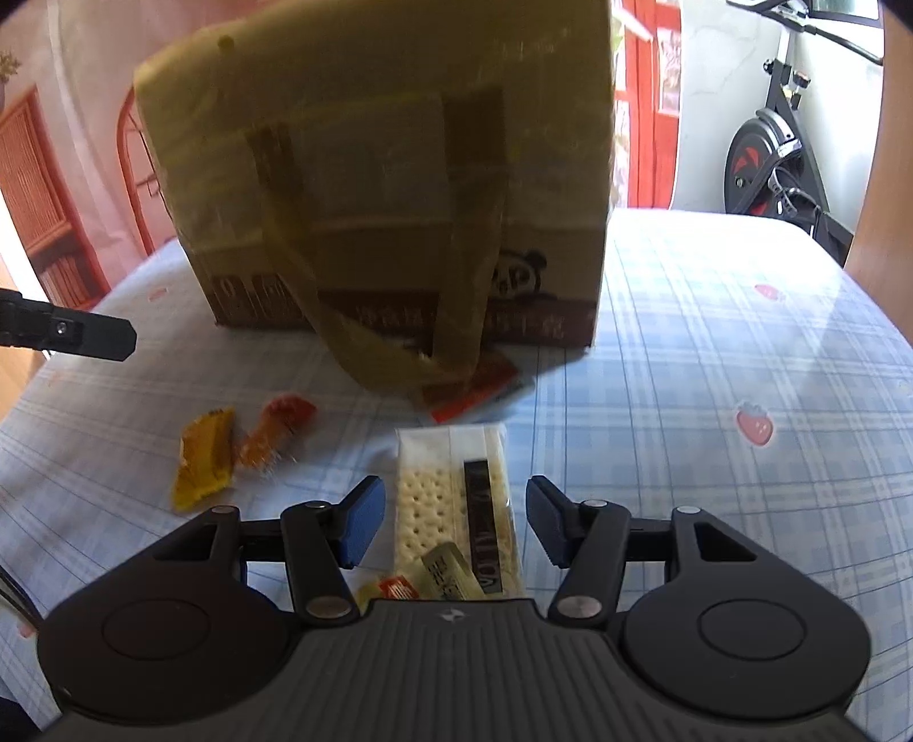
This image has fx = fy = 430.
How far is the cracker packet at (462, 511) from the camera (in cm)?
13.8
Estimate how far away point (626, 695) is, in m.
0.037
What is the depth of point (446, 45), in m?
0.142
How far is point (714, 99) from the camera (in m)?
1.076
